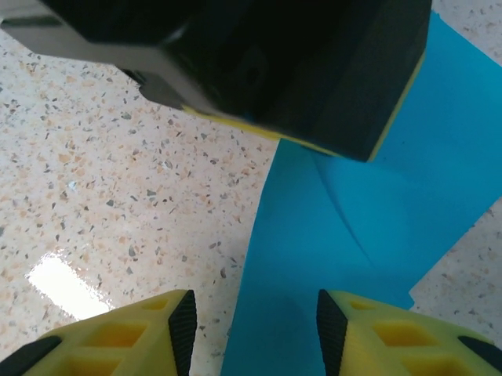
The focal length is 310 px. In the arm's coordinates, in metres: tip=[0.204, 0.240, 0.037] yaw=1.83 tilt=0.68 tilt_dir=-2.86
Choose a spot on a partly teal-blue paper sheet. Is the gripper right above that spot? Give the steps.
Partly teal-blue paper sheet: pixel (361, 229)
Going straight down, the gripper lands at: (257, 293)
Gap right in the image ≈ 0.043 m
Gap up in the image ≈ 0.025 m
Image right, in the arm's axes = (cos(yaw), sin(yaw)) = (cos(1.83), sin(1.83)) = (-0.256, 0.967)
Image up, in the arm's axes = (-sin(yaw), cos(yaw)) = (-0.967, -0.256)
Move = gap right × image right + gap up × image up = 0.043 × (-0.256, 0.967) + 0.025 × (-0.967, -0.256) = (-0.035, 0.035) m
New position = tip + move = (0.204, 0.240) + (-0.035, 0.035) = (0.169, 0.275) m
Distance to move = √((-0.035)² + 0.035²) = 0.049 m
Lined up (within 0.02 m)? 0.049 ≥ 0.02, so no
